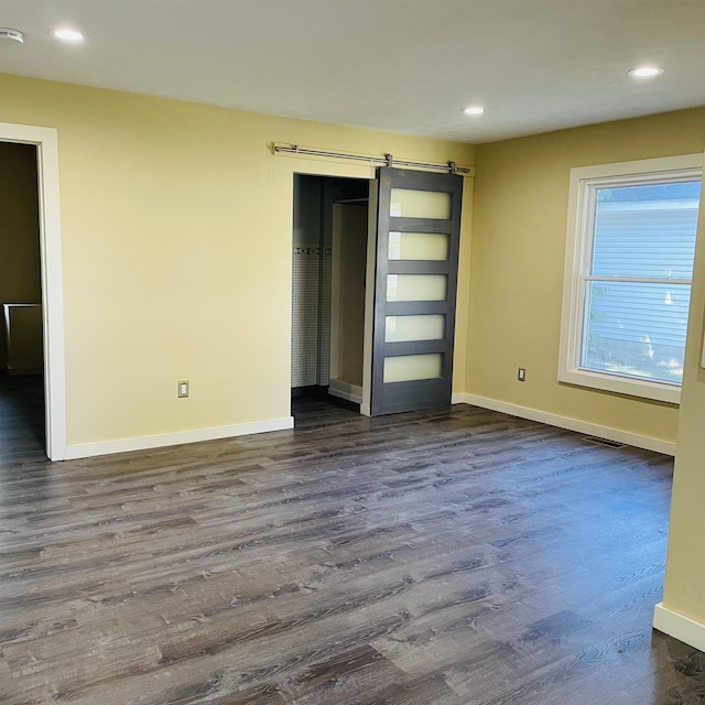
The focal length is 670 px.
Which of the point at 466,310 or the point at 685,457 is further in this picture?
the point at 466,310

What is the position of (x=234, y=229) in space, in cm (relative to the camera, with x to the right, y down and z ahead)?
(-86, -89, 486)

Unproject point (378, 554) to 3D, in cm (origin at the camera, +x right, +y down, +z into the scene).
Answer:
(12, 93, 309)

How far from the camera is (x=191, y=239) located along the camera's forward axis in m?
4.69

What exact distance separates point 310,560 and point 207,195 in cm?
278

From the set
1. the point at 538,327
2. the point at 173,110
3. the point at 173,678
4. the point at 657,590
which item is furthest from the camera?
the point at 538,327

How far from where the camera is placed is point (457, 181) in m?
5.98

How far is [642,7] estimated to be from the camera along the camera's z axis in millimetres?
2693

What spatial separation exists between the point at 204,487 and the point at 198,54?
238 centimetres

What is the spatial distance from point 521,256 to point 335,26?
3.27m

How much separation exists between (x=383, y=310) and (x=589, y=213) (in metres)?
1.81

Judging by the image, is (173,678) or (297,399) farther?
(297,399)

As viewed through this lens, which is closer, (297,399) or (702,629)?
(702,629)

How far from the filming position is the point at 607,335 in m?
5.21

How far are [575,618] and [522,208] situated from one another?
12.9ft

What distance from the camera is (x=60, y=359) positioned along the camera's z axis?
14.1 feet

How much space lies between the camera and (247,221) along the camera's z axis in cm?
491

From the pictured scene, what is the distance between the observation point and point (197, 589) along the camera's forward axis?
274 centimetres

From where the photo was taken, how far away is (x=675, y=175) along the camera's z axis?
15.3 ft

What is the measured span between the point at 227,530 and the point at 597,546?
181cm

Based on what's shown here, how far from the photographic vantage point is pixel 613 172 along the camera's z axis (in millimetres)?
4977

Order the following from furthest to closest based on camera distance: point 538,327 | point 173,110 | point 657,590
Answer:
1. point 538,327
2. point 173,110
3. point 657,590

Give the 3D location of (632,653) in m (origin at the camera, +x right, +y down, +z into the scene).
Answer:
(0.98, 1.06, 2.34)
